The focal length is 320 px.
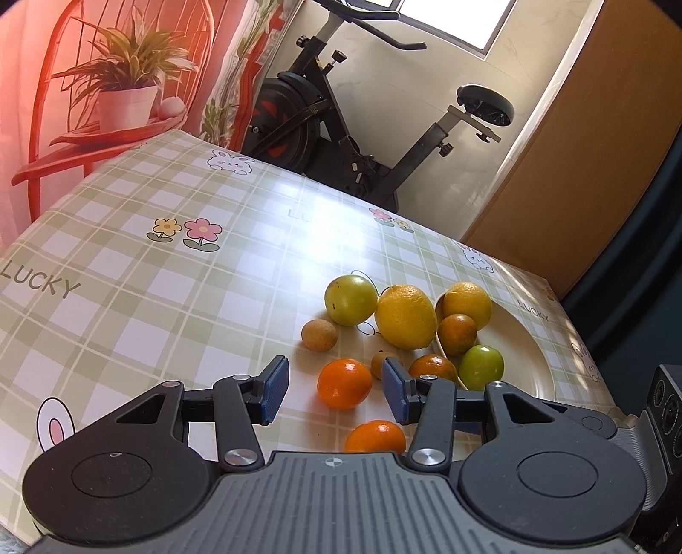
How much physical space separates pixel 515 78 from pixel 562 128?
2.168 ft

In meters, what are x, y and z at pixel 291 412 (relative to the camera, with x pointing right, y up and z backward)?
(-0.030, -0.089, -0.213)

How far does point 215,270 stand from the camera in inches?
11.09

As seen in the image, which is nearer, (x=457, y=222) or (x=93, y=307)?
(x=93, y=307)

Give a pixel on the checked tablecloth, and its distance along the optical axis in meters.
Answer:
[171, 298], 0.238 meters

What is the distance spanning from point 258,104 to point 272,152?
223 mm

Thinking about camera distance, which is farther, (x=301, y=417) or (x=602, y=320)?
(x=602, y=320)

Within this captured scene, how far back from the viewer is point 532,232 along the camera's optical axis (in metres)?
0.654

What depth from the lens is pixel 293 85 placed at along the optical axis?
3.409 ft

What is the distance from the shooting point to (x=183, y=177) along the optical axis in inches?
14.59

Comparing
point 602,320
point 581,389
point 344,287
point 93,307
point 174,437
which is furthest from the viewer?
point 602,320

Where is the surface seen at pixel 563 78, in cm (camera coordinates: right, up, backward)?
(52.9, 48.1, -46.6)

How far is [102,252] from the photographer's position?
0.772ft

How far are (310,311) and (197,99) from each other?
663 millimetres

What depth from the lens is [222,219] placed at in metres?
0.339

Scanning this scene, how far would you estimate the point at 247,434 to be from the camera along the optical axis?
0.068 m

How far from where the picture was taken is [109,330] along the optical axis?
0.193 meters

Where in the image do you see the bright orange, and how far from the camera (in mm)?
(344,384), 214 mm

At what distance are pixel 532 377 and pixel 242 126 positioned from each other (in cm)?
119.1
